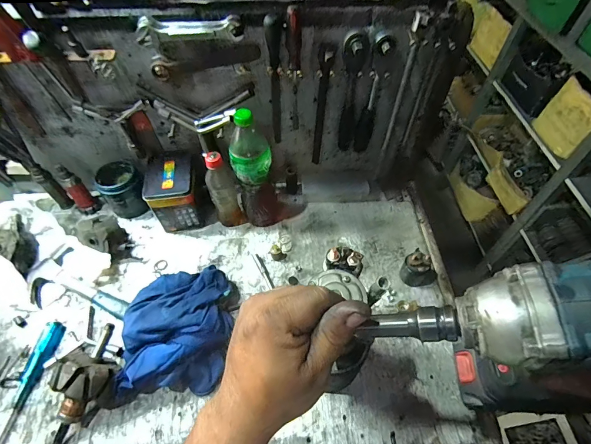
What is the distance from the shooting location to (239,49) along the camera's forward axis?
0.574 meters

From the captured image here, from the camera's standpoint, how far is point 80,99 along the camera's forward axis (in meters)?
0.625

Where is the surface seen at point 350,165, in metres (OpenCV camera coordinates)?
(0.129, -0.132, 0.780)

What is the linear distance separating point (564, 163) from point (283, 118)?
3.674 ft

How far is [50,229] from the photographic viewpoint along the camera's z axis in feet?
2.392

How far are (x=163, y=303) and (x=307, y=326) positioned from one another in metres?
0.441

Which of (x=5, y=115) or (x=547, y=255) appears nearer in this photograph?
(x=5, y=115)

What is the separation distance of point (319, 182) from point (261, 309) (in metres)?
0.597

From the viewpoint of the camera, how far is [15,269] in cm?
68.0

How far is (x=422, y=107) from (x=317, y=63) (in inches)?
9.76

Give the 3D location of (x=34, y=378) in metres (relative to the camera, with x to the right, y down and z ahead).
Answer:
(-0.456, 0.275, 0.580)

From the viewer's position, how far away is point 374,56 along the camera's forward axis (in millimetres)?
571

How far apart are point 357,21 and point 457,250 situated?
1807 millimetres

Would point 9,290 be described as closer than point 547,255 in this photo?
Yes

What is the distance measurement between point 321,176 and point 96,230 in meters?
0.494

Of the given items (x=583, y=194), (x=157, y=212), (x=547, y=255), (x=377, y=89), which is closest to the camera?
(x=377, y=89)

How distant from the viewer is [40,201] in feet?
2.718

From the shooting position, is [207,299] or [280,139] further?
[280,139]

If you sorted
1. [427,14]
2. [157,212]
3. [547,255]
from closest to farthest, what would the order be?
[427,14], [157,212], [547,255]

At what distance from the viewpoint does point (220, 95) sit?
0.642 m

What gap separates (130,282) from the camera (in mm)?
696

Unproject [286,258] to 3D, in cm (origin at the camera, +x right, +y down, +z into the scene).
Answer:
(-2.0, 8.1, 71.7)

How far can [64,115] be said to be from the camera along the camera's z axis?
0.668 metres
